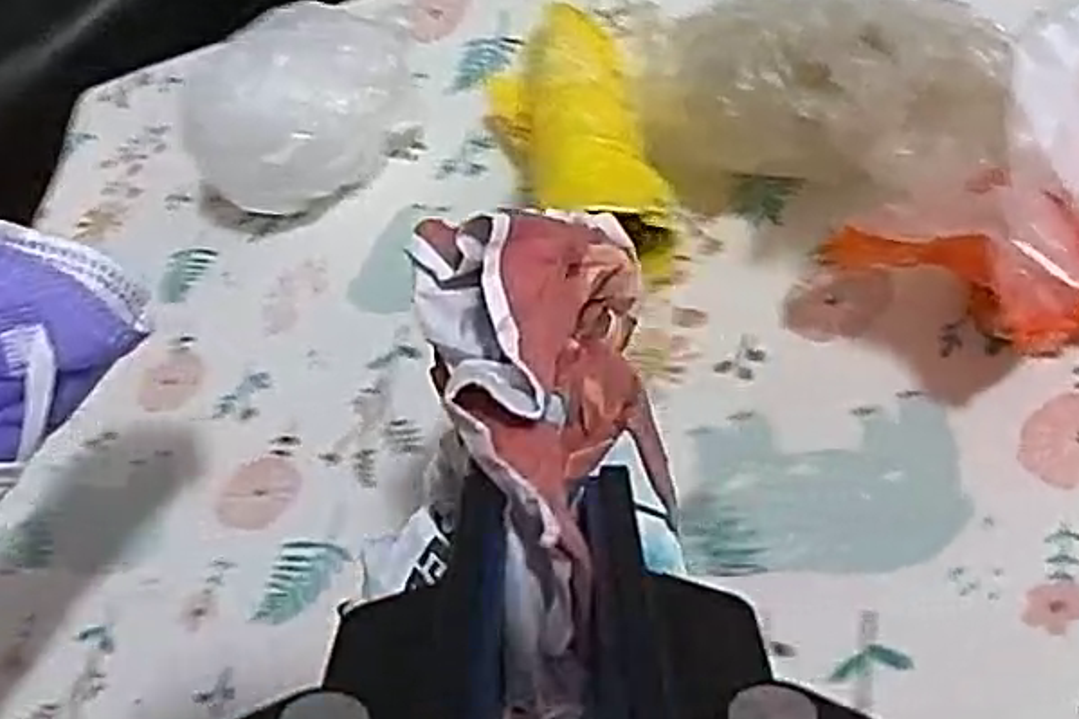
[request] Vertically in the frame, which direction is the plastic wad from the wrapper: down or up?
[reply] up
[request] Which direction, right or left, would a robot push the orange-and-white bag at (1076, 193) to get it to the plastic wad?
[reply] left
[request] To put the orange-and-white bag at (1076, 193) where the wrapper is, should it go right or left in the photo?
[reply] left
